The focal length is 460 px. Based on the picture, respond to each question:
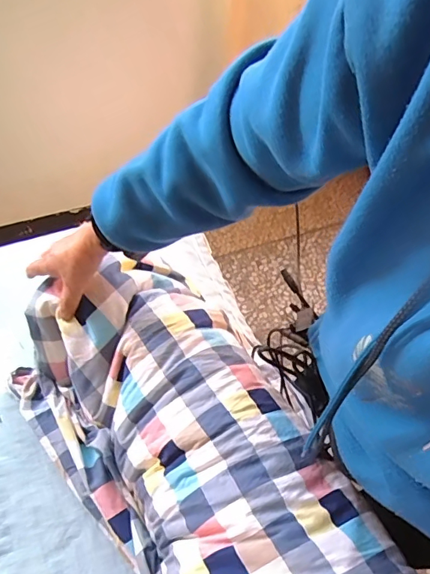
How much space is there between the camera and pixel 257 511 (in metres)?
0.45

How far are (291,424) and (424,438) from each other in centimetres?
27.1

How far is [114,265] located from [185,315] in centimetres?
12.3

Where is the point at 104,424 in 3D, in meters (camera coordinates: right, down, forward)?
(-0.153, 0.200, 0.622)

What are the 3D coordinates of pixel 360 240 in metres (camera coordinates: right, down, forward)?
(0.087, -0.023, 0.281)

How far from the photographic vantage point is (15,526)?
648 mm

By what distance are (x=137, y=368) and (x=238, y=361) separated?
0.435 feet

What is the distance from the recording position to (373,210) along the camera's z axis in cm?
25.6

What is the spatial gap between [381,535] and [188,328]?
0.34m

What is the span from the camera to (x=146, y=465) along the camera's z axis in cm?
54.7

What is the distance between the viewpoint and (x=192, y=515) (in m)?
0.47

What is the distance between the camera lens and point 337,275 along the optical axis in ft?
1.10

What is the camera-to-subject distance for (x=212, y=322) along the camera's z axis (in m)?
0.64

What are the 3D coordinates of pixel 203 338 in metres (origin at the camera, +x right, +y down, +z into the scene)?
(-0.014, 0.077, 0.609)

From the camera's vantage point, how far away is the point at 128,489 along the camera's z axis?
23.23 inches

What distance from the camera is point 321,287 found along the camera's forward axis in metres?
1.66

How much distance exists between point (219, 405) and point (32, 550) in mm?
376

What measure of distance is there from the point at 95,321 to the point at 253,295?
1.03m
